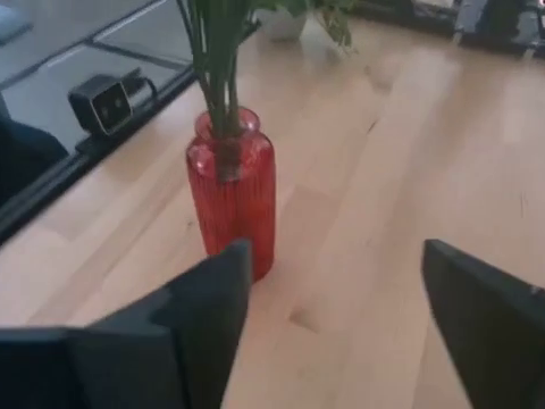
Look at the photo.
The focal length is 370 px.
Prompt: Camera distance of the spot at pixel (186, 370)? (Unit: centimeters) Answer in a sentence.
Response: From where the picture was taken, the spot at pixel (186, 370) is about 6.7 centimeters away.

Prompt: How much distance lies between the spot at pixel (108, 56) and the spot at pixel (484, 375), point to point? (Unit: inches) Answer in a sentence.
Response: As the crow flies, the spot at pixel (108, 56) to the spot at pixel (484, 375) is 97.1 inches.

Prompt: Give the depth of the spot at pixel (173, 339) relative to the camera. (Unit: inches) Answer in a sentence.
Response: The distance between the lens and the spot at pixel (173, 339) is 2.4 inches.

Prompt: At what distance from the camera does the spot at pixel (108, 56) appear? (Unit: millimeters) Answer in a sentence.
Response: Seen from the camera, the spot at pixel (108, 56) lies at a depth of 2160 millimeters.

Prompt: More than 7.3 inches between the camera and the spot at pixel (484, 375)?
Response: Nope

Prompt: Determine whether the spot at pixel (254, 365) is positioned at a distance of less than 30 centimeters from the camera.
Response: Yep

